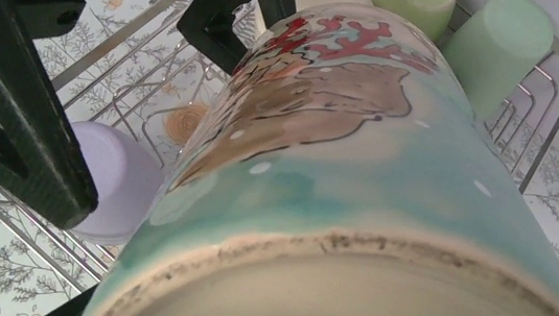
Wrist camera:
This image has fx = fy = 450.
### What's the range from the camera to the pale green cup at (497, 50) in centimetres? Use a full sentence.
The depth of the pale green cup at (497, 50) is 32.3 cm.

### i need the depth for the lavender cup at (114, 180)
(in centimetres) Use a full sentence.
The lavender cup at (114, 180) appears at a camera distance of 27.7 cm.

### Range to the spot at pixel (92, 96) in centimetres? Use a full sentence.
In this image, the depth of the spot at pixel (92, 96) is roughly 43.1 cm.

### What's the additional depth of the spot at pixel (60, 188) compared with the spot at pixel (276, 94) in centimetres? Use a full sentence.
Along the optical axis, the spot at pixel (60, 188) is offset behind the spot at pixel (276, 94) by 2.8 cm.

### please estimate depth for the spot at pixel (496, 98)
(in centimetres) Use a full sentence.
The camera is separated from the spot at pixel (496, 98) by 36.7 cm.

### What distance separates the spot at pixel (117, 199) from the camera in centimetres? Use a full sentence.
The depth of the spot at pixel (117, 199) is 28.5 cm.

